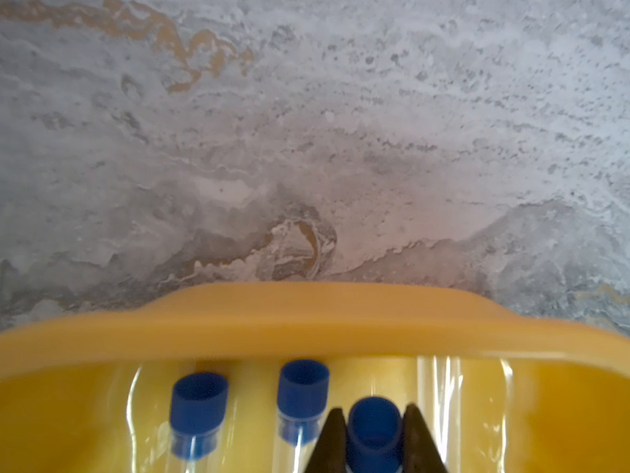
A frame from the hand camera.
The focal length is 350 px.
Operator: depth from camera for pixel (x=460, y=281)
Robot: Approximately 4.6 inches
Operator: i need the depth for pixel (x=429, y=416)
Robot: Approximately 4.7 inches
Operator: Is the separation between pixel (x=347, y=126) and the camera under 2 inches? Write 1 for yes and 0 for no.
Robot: 0
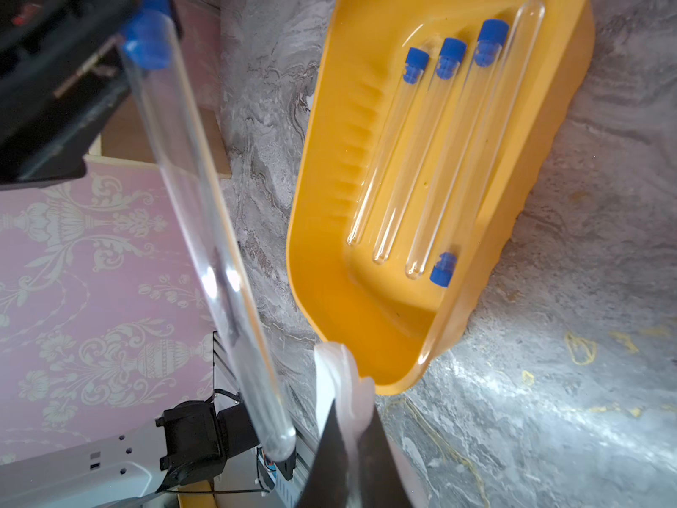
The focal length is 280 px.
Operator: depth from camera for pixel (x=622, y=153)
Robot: Approximately 5.2 inches
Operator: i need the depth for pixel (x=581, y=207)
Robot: Approximately 5.7 inches
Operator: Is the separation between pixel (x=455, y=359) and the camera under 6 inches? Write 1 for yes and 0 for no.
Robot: 0
